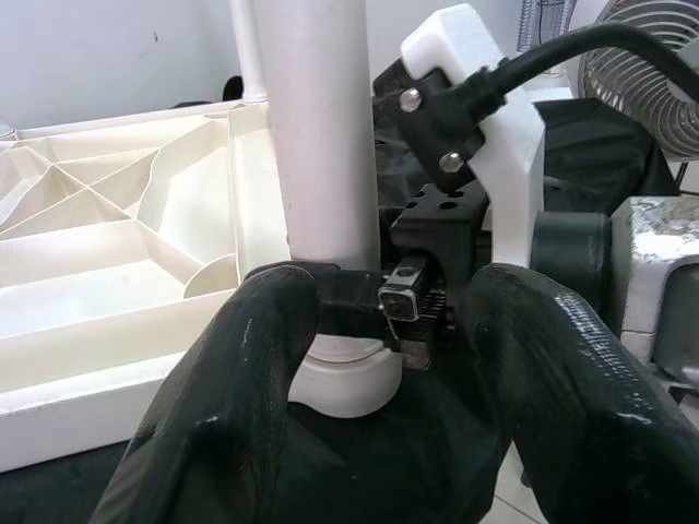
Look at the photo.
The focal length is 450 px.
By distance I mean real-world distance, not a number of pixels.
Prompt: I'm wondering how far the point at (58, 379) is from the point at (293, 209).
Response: 12.1 centimetres.

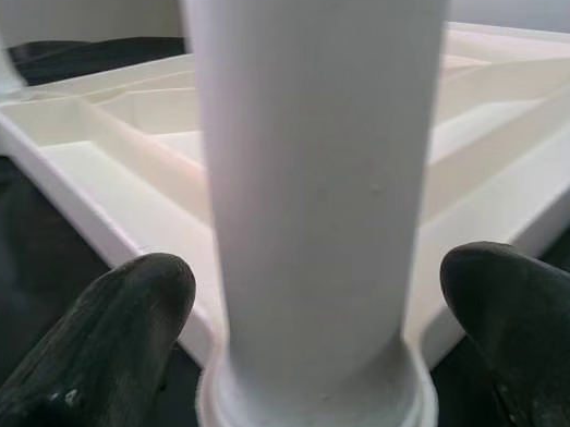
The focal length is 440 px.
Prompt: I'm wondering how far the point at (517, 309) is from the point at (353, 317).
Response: 2.7 centimetres.

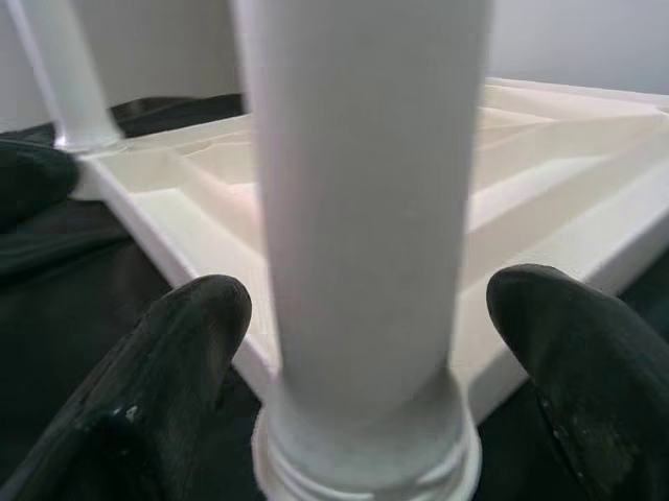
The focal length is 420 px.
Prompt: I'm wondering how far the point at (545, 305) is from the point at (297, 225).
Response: 4.9 centimetres.

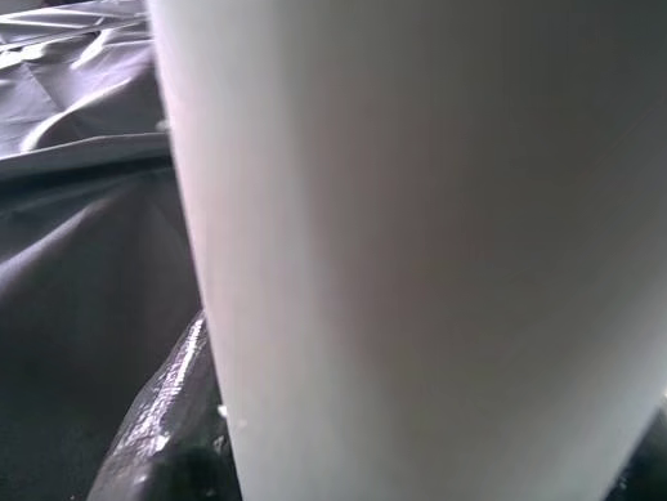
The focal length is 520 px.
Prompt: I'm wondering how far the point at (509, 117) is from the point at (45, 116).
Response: 32.8 centimetres.

